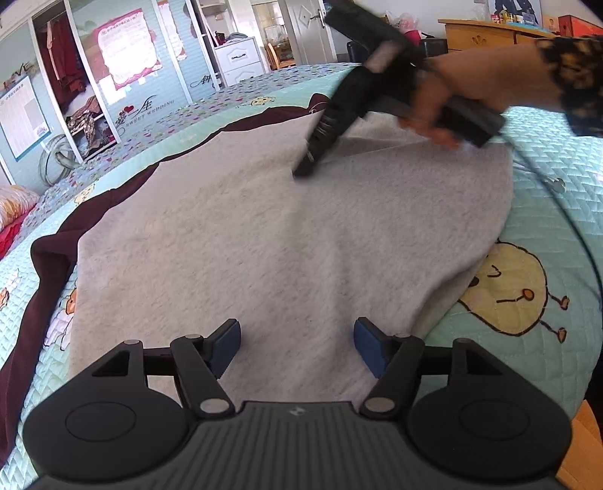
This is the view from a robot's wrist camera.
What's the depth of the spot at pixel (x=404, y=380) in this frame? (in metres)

0.067 metres

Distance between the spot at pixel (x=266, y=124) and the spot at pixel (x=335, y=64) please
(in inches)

37.1 inches

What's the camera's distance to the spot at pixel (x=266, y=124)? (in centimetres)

47.1 centimetres

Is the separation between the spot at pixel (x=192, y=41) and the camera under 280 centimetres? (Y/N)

Y

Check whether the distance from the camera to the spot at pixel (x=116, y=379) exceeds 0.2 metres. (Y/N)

N

